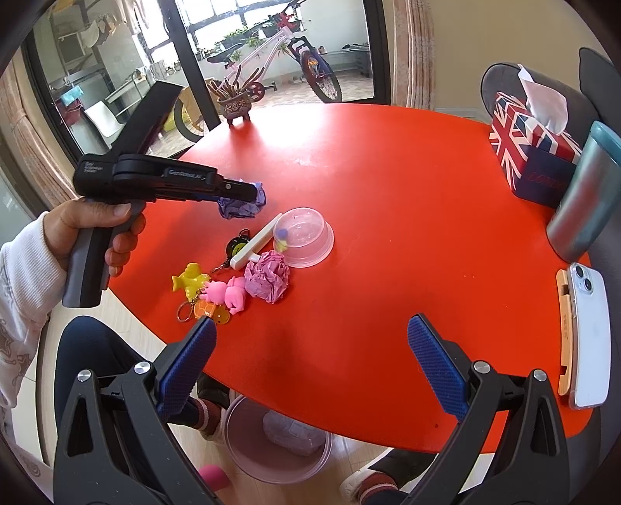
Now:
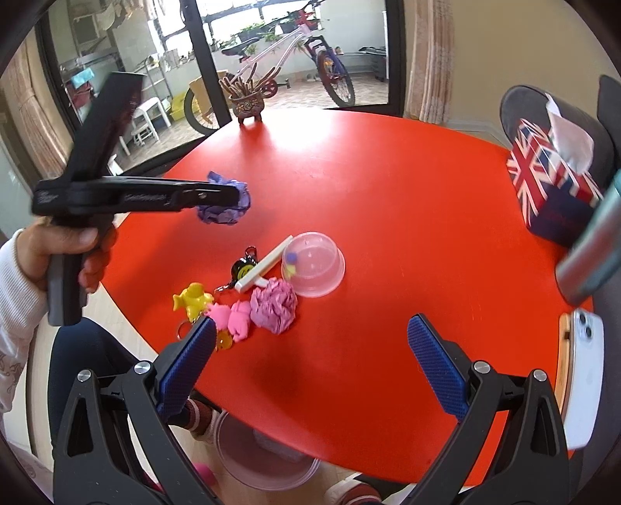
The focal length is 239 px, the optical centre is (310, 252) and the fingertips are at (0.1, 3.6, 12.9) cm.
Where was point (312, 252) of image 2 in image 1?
[301, 226]
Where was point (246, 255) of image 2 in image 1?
[240, 236]
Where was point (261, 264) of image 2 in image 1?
[253, 240]
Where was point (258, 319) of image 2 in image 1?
[252, 288]
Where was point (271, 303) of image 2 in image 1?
[264, 272]
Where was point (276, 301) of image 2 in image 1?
[268, 269]
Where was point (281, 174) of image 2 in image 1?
[270, 163]
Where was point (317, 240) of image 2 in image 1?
[305, 215]
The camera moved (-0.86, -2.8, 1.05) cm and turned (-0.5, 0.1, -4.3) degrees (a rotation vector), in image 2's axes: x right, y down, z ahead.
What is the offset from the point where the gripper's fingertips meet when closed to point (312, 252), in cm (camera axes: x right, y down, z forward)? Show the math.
Match in image 1: (301, 226)
Lens distortion: small
Without the rotation = (301, 226) rotated by (0.5, -0.1, 4.3) degrees = (303, 223)
Shift in y = 223 - 252 = -29 px
Pixels from centre = 223 - 252 = -29 px
Depth = (focal length * move down - pixels from centre * move ahead) / shift = (239 * (-2.8) - (-29) * 1.05) / (-29) = (-669.2 - (-30.45)) / (-29) = -638.75 / (-29) = 22.0 cm
Right of the camera = (x - centre x) * depth / focal length = (312 - 310) * 22.0 / 239 = 0.2 cm
Down from the camera = (y - centre y) * depth / focal length = (252 - 252) * 22.0 / 239 = 0.0 cm
From the fingertips = (right, down, depth) - fingertips = (0.2, 0.0, 22.0) - (0.1, 3.6, 12.9) = (0.1, -3.6, 9.1) cm
Between the fingers? no
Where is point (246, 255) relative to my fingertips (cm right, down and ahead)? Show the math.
Match in image 1: (240, 236)
Lens distortion: small
Without the rotation = (240, 236) rotated by (0.5, -0.1, 4.3) degrees = (241, 229)
Shift in y = 229 - 255 = -26 px
Pixels from centre = 229 - 252 = -23 px
Depth = (focal length * move down - pixels from centre * move ahead) / shift = (239 * (-2.8) - (-23) * 1.05) / (-26) = (-669.2 - (-24.15)) / (-26) = -645.05 / (-26) = 24.8 cm
Right of the camera ~ -6.8 cm
Down from the camera ~ 0.3 cm
From the fingertips = (right, down, depth) - fingertips = (-6.8, 0.3, 24.8) - (0.1, 3.6, 12.9) = (-6.9, -3.3, 11.9) cm
Between the fingers? no
